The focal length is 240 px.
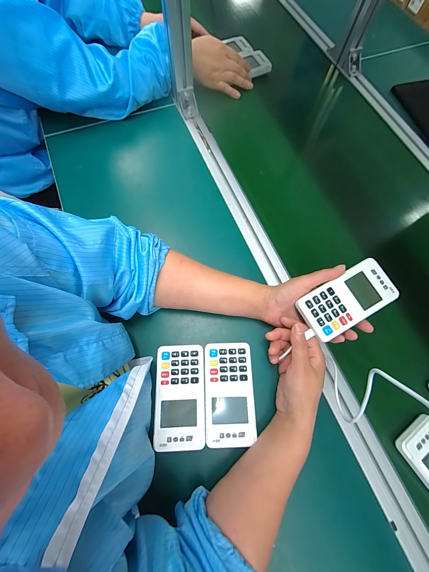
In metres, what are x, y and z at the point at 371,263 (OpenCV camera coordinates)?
(0.235, -0.034, 0.357)

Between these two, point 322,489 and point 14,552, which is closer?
point 14,552

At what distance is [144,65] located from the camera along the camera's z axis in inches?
19.74

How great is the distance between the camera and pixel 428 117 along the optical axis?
58.4cm

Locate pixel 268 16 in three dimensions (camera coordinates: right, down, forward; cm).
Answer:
(18.2, -90.8, 80.3)

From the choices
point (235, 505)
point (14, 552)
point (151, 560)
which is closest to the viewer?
point (14, 552)

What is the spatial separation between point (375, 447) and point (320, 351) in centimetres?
17.2

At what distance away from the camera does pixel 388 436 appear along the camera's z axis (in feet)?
1.191

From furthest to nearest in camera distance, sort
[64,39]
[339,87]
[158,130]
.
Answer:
1. [339,87]
2. [158,130]
3. [64,39]

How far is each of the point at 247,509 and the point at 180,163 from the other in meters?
0.579

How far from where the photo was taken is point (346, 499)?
329mm

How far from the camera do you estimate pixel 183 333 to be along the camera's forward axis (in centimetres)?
38.9

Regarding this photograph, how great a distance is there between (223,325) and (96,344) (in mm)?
198

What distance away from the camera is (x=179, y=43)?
513 millimetres

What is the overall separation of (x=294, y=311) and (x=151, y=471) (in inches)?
11.22

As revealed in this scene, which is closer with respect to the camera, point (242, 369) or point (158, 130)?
point (242, 369)

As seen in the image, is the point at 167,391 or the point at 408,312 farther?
the point at 408,312

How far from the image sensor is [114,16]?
578mm

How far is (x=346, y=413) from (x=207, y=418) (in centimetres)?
20.9

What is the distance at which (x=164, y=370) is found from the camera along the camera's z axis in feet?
1.158

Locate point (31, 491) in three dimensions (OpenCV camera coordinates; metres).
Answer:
(-0.117, 0.132, 0.154)

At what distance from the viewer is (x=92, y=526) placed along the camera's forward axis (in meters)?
0.189

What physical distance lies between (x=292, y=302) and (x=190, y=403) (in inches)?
8.12
